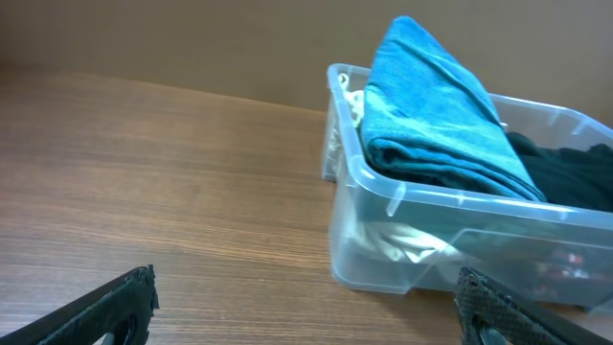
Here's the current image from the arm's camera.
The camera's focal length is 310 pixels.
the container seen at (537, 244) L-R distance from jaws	188 mm right.
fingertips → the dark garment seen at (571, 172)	391 mm.
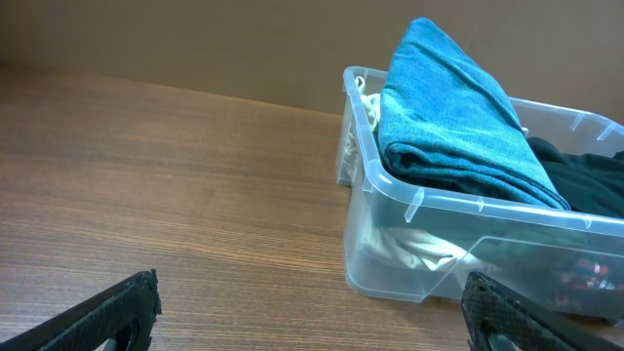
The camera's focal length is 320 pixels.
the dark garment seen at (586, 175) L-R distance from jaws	303 mm right.
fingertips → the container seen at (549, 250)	238 mm.
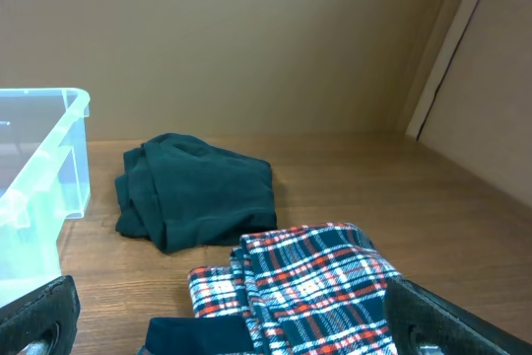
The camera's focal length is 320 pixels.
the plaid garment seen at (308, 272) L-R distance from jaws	61 mm right.
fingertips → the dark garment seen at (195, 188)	295 mm.
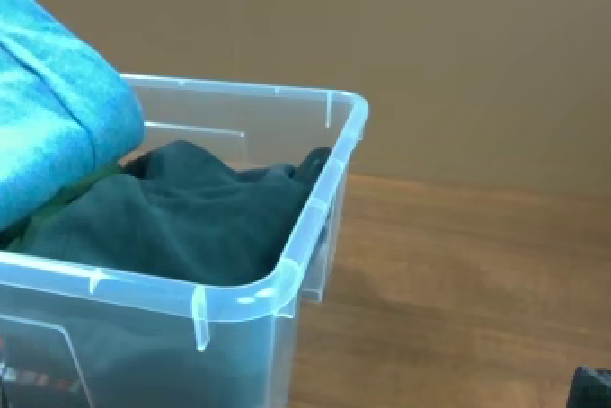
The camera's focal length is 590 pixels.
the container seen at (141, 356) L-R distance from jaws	67 mm left.
